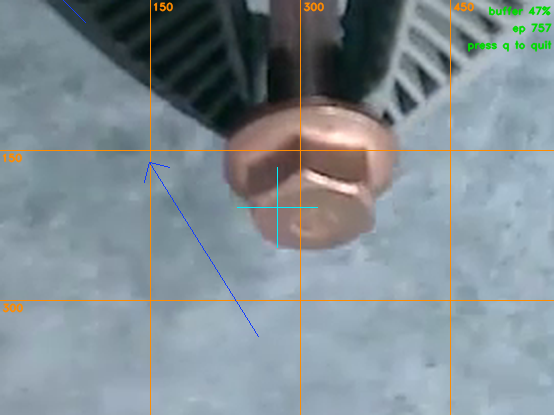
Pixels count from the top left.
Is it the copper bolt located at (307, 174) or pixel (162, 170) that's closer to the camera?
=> the copper bolt located at (307, 174)
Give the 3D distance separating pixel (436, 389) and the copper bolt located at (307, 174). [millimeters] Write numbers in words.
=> ninety-one millimetres
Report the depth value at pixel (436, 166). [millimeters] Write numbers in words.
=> one hundred eighty-one millimetres
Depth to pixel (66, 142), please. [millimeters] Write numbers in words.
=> one hundred eighty-one millimetres
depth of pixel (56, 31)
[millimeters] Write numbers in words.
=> one hundred seventy-nine millimetres
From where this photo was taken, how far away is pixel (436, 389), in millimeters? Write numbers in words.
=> one hundred eighty-six millimetres
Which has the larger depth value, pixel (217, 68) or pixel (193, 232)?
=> pixel (193, 232)
